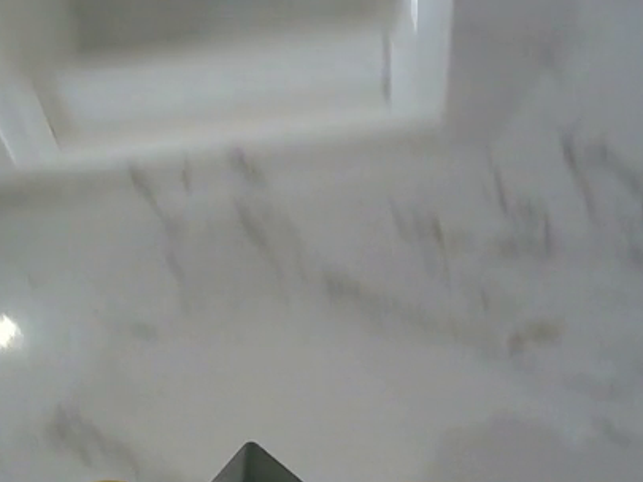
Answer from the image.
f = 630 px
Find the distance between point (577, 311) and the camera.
Maybe 19.0 cm.
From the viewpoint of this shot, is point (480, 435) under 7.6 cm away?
No
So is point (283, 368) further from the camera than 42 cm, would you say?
No
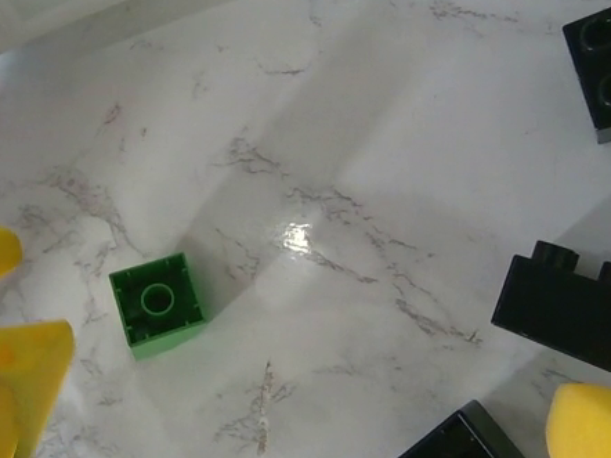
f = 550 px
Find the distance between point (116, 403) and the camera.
Maybe 25.1 cm.
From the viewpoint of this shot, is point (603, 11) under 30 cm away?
Yes
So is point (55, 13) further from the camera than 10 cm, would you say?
Yes
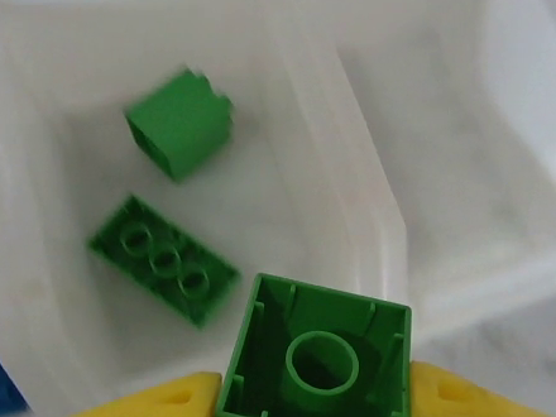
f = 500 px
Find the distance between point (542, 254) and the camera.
Maybe 21.6 cm.
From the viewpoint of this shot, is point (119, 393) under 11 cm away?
No
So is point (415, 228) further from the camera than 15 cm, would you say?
Yes
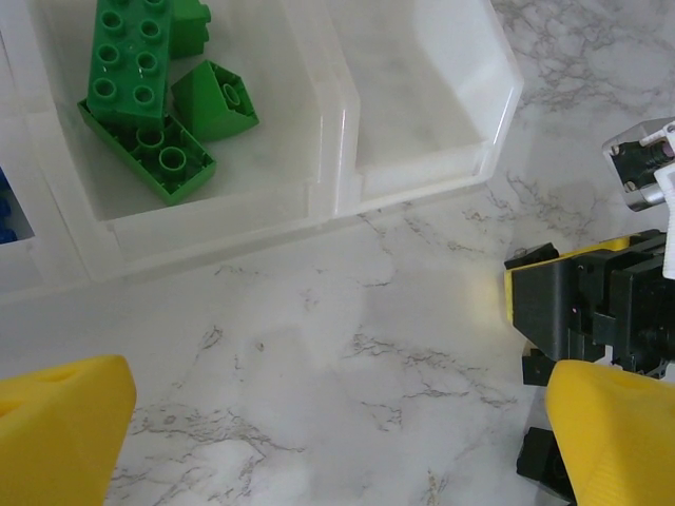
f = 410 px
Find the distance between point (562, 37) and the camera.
Maybe 38.3 cm.
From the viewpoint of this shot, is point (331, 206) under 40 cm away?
Yes
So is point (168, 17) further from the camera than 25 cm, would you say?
No
